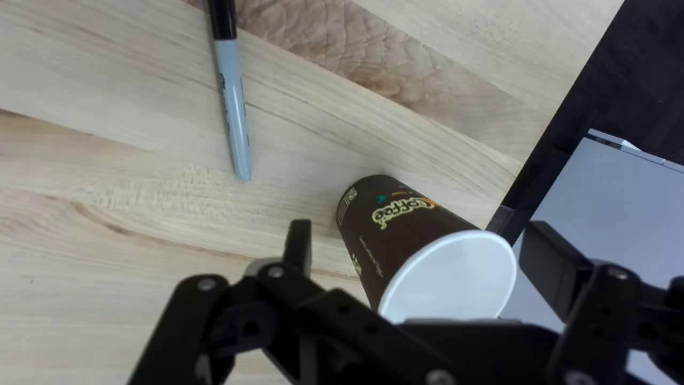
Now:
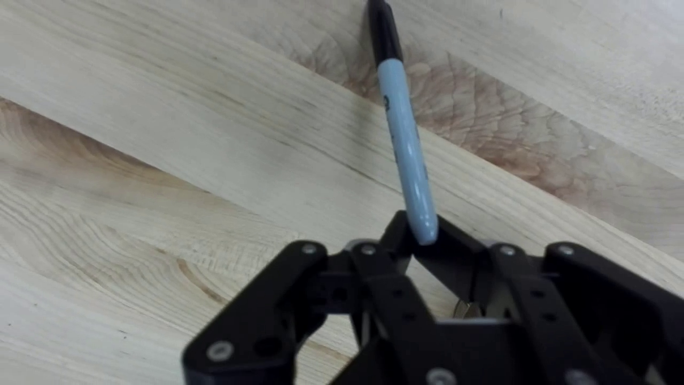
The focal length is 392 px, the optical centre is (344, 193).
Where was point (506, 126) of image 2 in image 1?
[372, 52]
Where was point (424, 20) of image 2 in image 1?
out of view
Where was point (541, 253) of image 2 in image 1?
[401, 156]
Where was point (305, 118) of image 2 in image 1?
[184, 52]
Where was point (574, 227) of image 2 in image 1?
[425, 133]
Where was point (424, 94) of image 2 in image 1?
[299, 25]
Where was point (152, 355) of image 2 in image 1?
[66, 290]
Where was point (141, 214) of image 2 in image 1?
[18, 164]
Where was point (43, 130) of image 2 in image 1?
out of view
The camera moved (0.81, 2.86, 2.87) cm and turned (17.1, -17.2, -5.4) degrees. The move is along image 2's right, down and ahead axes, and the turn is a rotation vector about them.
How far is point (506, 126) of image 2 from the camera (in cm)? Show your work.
In image 1: (372, 52)
Lens distortion: small
Corrected for the turn = (372, 52) rotated by (-17.1, 17.2, 5.4) degrees = (500, 179)
Parallax in y = 179 - 126 = 53 px
Pixels from centre = 179 - 193 = -14 px
Depth = (focal length * move down - pixels from centre * move ahead) / parallax = (392 * 2.86 - (-14) * 2.87) / 53 = (1121.12 - (-40.18)) / 53 = 1161.3 / 53 = 21.9 cm
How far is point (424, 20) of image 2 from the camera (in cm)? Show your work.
In image 1: out of view, so can't triangulate
Depth by eye ~ 21.1 cm
